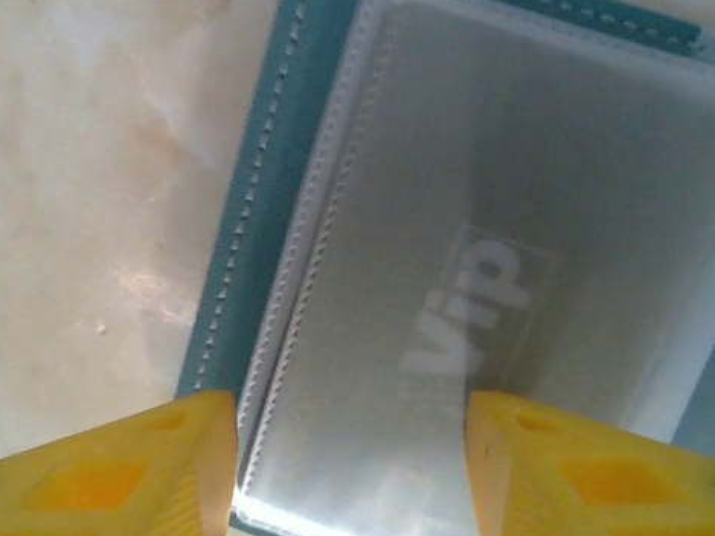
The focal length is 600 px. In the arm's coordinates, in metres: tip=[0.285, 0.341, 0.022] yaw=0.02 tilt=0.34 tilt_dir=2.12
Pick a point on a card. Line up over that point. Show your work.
Card: at (471, 311)
Spot straight below the gripper: (357, 410)
Gap right in the image ≈ 0.017 m
Gap up in the image ≈ 0.018 m
Image right, in the arm's axes = (cos(yaw), sin(yaw)) = (cos(0.02), sin(0.02)) = (1.000, 0.020)
Image up, in the arm's axes = (-sin(yaw), cos(yaw)) = (-0.020, 1.000)
Move = gap right * image right + gap up * image up = 0.017 * (1.000, 0.020) + 0.018 * (-0.020, 1.000) = (0.017, 0.018) m
New position = tip + move = (0.285, 0.341) + (0.017, 0.018) = (0.302, 0.359) m
Distance to move = sqrt(0.017^2 + 0.018^2) = 0.025 m
Already lined up (within 0.02 m)? 0.025 >= 0.02, so no
